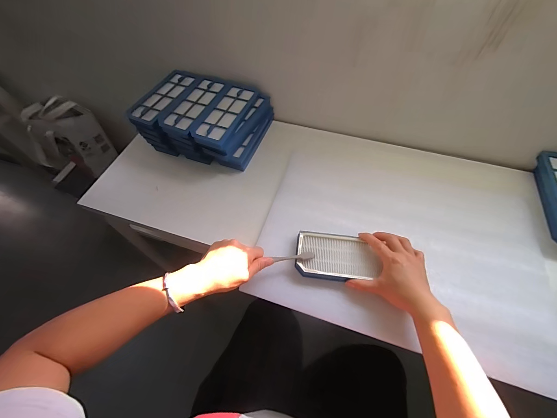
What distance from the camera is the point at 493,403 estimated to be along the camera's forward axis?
0.987 ft

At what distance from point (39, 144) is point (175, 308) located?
998 mm

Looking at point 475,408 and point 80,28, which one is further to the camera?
point 80,28

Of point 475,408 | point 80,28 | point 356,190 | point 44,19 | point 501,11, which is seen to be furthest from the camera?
point 80,28

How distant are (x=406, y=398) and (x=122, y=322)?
25.27 inches

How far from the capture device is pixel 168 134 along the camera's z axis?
0.583 metres

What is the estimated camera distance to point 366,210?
0.578m

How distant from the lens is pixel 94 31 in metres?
0.867

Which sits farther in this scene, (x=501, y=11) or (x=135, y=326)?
(x=501, y=11)

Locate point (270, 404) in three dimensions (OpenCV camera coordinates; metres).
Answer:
(-0.020, 0.496, 0.643)

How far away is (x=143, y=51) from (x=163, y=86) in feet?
1.651

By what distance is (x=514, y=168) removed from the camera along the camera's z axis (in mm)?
601

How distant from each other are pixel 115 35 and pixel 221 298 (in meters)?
0.983

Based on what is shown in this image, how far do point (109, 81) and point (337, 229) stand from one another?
1.076 meters

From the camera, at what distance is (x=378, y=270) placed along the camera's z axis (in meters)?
0.450

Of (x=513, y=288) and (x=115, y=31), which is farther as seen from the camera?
(x=115, y=31)

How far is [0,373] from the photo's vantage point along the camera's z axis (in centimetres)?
25.7

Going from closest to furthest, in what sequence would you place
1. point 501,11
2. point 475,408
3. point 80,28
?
1. point 475,408
2. point 501,11
3. point 80,28

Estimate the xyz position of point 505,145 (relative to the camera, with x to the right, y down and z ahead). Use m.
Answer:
(0.530, -0.148, 0.592)

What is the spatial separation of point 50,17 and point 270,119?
29.02 inches

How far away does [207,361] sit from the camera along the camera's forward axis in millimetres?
627

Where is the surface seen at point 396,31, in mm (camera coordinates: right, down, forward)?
(223, -336, 480)

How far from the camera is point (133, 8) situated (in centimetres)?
89.6
